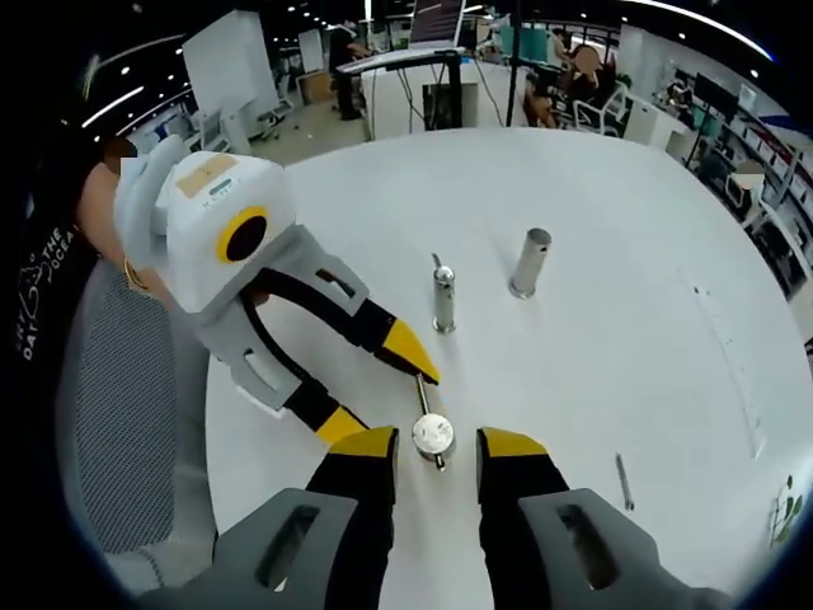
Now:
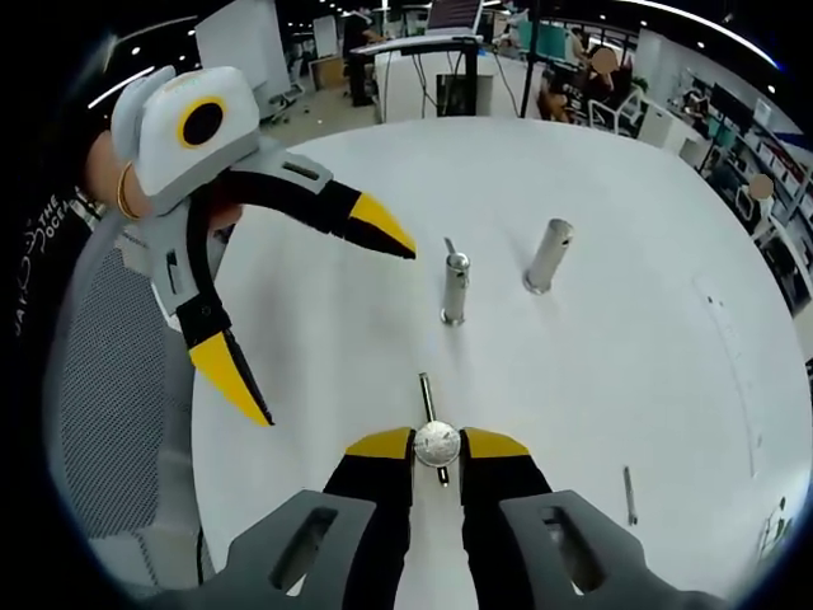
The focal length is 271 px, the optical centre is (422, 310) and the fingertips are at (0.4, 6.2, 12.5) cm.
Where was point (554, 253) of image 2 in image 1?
[534, 260]
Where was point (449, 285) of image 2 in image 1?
[437, 296]
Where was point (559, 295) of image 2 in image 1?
[543, 298]
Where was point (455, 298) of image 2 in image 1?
[444, 307]
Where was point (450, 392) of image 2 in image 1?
[445, 391]
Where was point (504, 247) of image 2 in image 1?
[490, 253]
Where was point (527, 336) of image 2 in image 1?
[514, 337]
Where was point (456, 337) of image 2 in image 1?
[448, 343]
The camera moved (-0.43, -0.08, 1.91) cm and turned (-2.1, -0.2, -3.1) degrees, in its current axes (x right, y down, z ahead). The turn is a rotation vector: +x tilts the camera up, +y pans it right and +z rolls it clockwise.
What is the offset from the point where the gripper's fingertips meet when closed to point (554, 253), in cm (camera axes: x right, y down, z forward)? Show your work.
Match in image 1: (534, 260)
Lens distortion: too large to triangulate
Estimated depth ≈ 17.2 cm
Right of the camera ≈ 9.3 cm
Down from the camera ≈ -4.1 cm
Offset = (right, down, depth) - fingertips = (9.3, -4.1, 17.2) - (0.4, 6.2, 12.5) = (8.9, -10.3, 4.7) cm
Between the fingers? no
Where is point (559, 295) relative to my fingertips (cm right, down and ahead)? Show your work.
Match in image 1: (543, 298)
Lens distortion: too large to triangulate
Estimated depth ≈ 20.9 cm
Right of the camera ≈ 11.6 cm
Down from the camera ≈ -1.3 cm
Offset = (right, down, depth) - fingertips = (11.6, -1.3, 20.9) - (0.4, 6.2, 12.5) = (11.2, -7.5, 8.4) cm
Between the fingers? no
